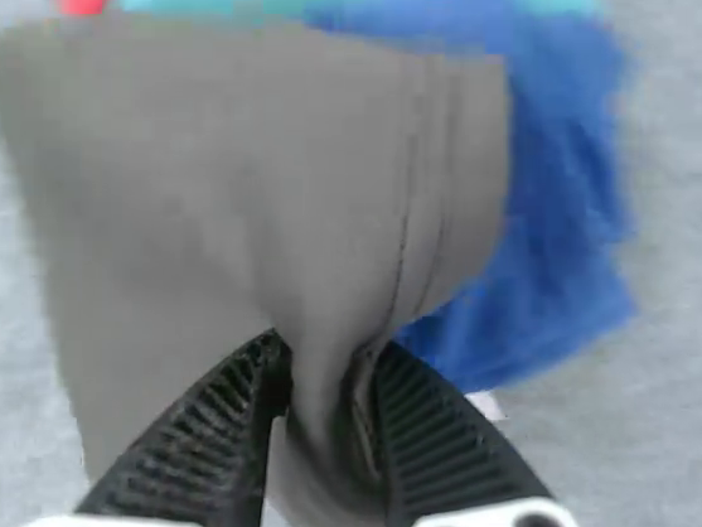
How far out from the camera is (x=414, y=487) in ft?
0.28

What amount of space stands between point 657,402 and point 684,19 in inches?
6.90

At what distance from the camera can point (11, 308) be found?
9.44 inches

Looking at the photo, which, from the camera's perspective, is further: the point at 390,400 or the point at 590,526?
the point at 590,526

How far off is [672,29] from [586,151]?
0.13 m

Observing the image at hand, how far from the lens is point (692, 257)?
0.27m

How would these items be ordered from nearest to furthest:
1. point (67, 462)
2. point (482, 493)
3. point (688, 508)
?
1. point (482, 493)
2. point (67, 462)
3. point (688, 508)

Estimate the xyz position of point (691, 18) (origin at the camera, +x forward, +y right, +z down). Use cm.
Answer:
(25.1, 14.9, -10.7)

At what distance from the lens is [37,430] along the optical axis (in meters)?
0.24

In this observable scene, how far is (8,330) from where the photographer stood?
24.0cm

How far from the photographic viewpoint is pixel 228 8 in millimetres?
205

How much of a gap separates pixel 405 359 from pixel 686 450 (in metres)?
0.23

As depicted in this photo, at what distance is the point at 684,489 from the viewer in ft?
0.92

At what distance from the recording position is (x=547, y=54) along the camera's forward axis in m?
0.17

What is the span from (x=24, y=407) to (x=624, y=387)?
26.9 cm

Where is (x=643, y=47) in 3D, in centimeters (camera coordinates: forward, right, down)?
(25.5, 13.0, -9.6)

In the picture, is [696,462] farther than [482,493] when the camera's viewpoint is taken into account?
Yes

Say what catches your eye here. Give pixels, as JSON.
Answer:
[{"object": "blue shirt", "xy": [555, 226]}, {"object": "grey shirt", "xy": [213, 188]}]
